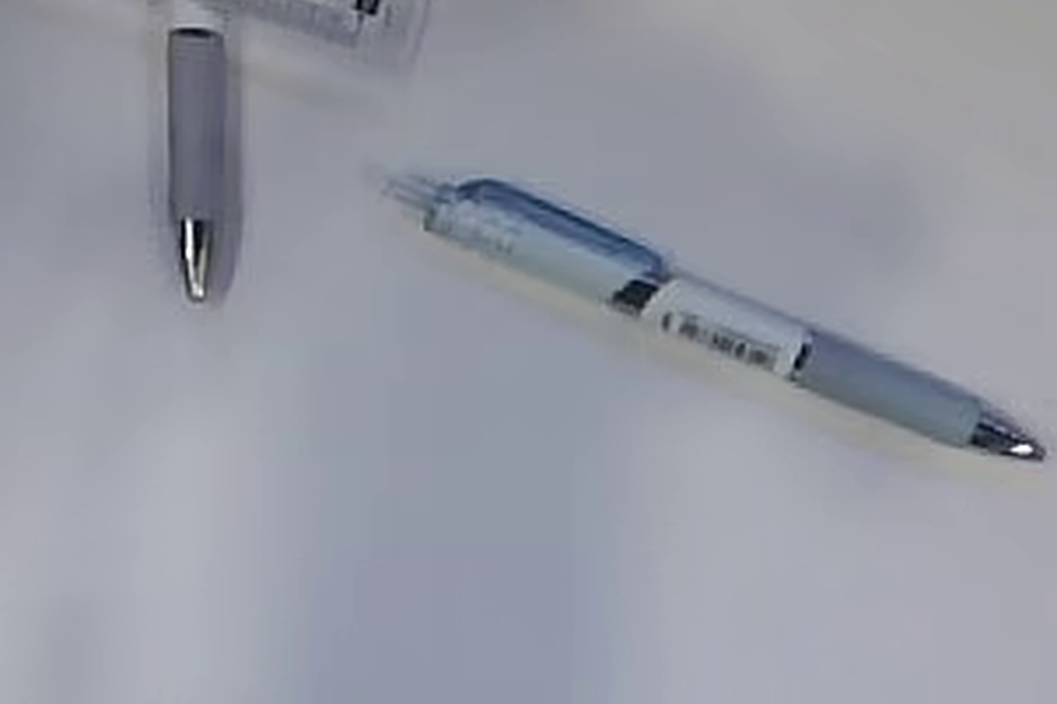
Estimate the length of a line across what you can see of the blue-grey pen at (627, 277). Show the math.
Physical span ≈ 14.9 cm
Opposite edges: (394, 176), (1043, 457)
Span in pixels = √((1043 - 394)² + (457 - 176)²) = 707 px
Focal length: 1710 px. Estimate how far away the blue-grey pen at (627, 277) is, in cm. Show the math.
Depth = focal length × physical span / span in pixels = 1710 × 14.9 / 707 = 36.0 cm
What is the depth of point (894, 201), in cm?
36.6
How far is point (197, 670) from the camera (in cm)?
36.4
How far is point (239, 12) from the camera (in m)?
0.367
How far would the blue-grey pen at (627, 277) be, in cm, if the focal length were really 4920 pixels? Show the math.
Depth = focal length × physical span / span in pixels = 4920 × 14.9 / 707 = 103.7 cm
